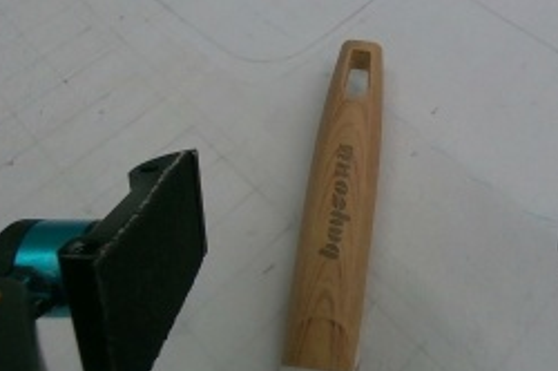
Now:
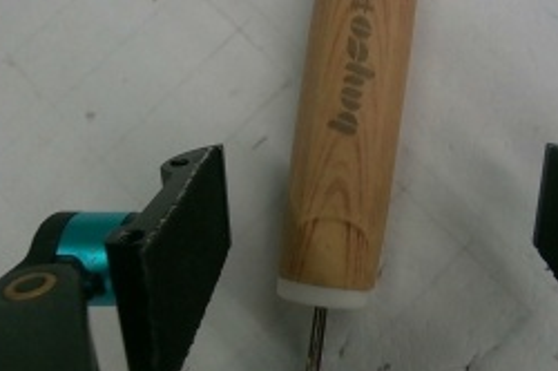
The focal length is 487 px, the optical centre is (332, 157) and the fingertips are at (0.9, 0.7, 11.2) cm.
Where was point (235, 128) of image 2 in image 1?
[250, 258]
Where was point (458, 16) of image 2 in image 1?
[409, 180]
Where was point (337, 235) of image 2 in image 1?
[325, 330]
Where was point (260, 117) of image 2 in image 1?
[269, 250]
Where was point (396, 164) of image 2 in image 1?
[366, 281]
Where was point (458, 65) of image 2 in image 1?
[411, 213]
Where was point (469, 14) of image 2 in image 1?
[417, 178]
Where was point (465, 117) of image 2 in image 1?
[416, 249]
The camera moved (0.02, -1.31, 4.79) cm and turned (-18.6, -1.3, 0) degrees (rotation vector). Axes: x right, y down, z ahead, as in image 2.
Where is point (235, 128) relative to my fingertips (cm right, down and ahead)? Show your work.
Same point in image 1: (250, 258)
Lens distortion: small
With the camera's turn undone = (250, 258) rotated by (18.6, 1.3, 0) degrees = (262, 98)
Parallax in y = 98 - 128 = -30 px
Pixels from centre = 98 - 157 = -59 px
Depth = (focal length * move down - pixels from centre * move ahead) / parallax = (487 * (-1.31) - (-59) * 4.79) / (-30) = (-637.97 - (-282.61)) / (-30) = -355.36 / (-30) = 11.8 cm
Right of the camera = (x - centre x) * depth / focal length = (235 - 332) * 11.8 / 487 = -2.4 cm
Down from the camera = (y - centre y) * depth / focal length = (128 - 157) * 11.8 / 487 = -0.7 cm
Offset = (right, down, depth) - fingertips = (-2.4, -0.7, 11.8) - (0.9, 0.7, 11.2) = (-3.3, -1.4, 0.6) cm
Would closing now pinch that exact spot? maybe
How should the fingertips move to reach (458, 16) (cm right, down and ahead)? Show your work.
Same point in image 1: (409, 180)
Lens distortion: small
With the camera's turn undone = (409, 180) rotated by (18.6, 1.3, 0) degrees = (424, 18)
Parallax in x = 424 - 458 = -34 px
Pixels from centre = 424 - 332 = 92 px
Depth = (focal length * move right - pixels from centre * move ahead) / parallax = (487 * 0.02 - 92 * 4.79) / (-34) = (9.74 - 440.68) / (-34) = -430.94 / (-34) = 12.7 cm
Right of the camera = (x - centre x) * depth / focal length = (458 - 332) * 12.7 / 487 = 3.3 cm
Down from the camera = (y - centre y) * depth / focal length = (16 - 157) * 12.7 / 487 = -3.7 cm
Offset = (right, down, depth) - fingertips = (3.3, -3.7, 12.7) - (0.9, 0.7, 11.2) = (2.4, -4.4, 1.5) cm
Would closing now pinch that exact spot? no
